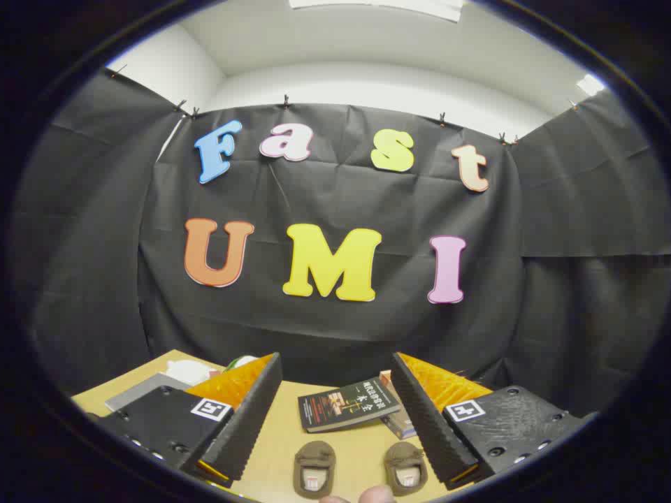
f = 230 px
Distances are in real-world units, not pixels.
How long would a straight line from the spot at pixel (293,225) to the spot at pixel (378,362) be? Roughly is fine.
Around 71 cm.
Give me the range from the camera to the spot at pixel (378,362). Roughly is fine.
Maybe 78 cm.
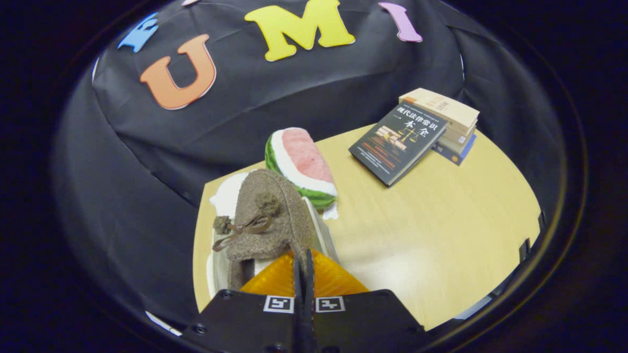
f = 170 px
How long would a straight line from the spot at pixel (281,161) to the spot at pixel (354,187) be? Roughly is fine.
Around 21 cm.
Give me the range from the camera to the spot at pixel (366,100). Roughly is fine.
Maybe 64 cm.
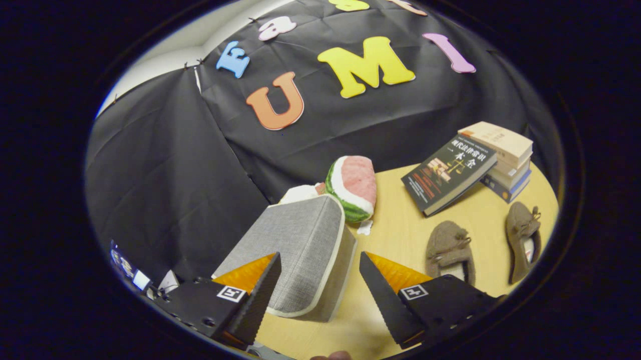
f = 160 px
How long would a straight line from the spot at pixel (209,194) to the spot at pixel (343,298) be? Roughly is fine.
Around 93 cm.
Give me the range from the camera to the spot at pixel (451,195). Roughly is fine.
Maybe 30 cm.
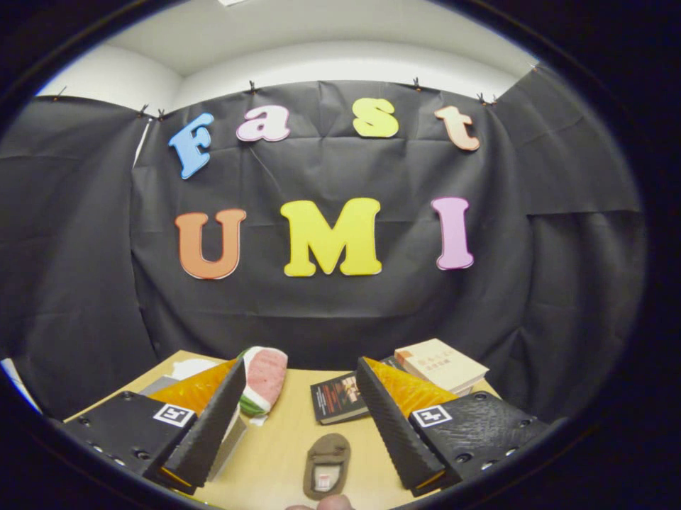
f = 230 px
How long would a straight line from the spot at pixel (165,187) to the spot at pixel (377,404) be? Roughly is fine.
Around 120 cm.
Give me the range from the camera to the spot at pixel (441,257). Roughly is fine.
Maybe 79 cm.
